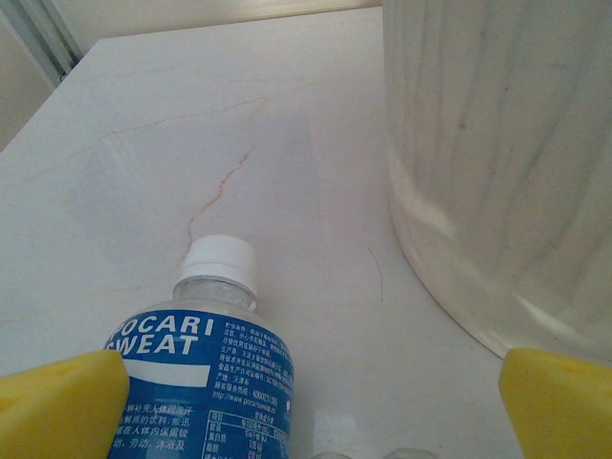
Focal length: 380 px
Do you think the surface at (524, 243) or the surface at (415, 238) is closer to the camera?
Answer:
the surface at (524, 243)
What's the depth to the surface at (120, 411) in millimetres? Roughly is fine. Write numbers in words.
Answer:
ninety-three millimetres
From where this photo was taken, how far away is the surface at (290, 244) in millimetres? Roughly is fine. Write numbers in words.
Answer:
two hundred millimetres
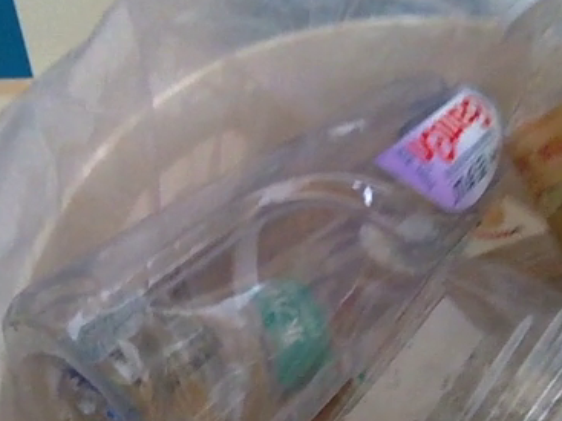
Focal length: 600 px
Do you think the surface at (39, 227) or the surface at (325, 150) is closer to the camera?
Answer:
the surface at (39, 227)
What's the depth to the surface at (316, 65) in millimetres? Roughly is fine. Write numbers in words.
Answer:
two hundred nine millimetres
From where this photo was taken, how far away is the surface at (9, 375) in millimetres? Roughly is fine. Write numbers in words.
Answer:
one hundred twenty millimetres
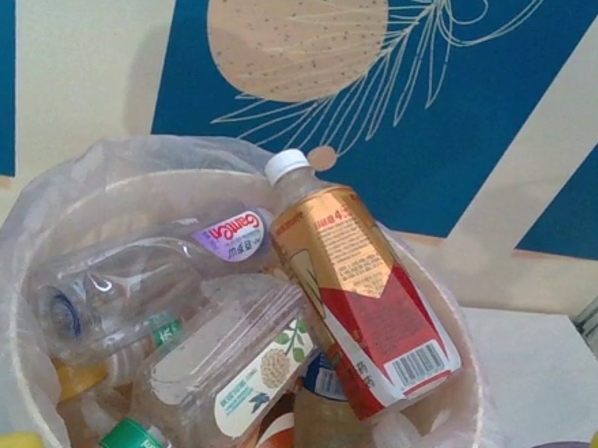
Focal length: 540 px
Do you think the surface at (157, 307) or the surface at (206, 60) is closer to the camera?
Answer:
the surface at (157, 307)
What's the depth to the surface at (427, 429) in millimetres? Roughly is fine. Write numbers in words.
Answer:
two hundred ninety-nine millimetres
From where this photo was taken, how far away is the surface at (364, 411) in millimetres? Roughly is fine. Write numbers in words.
Answer:
two hundred ninety-seven millimetres
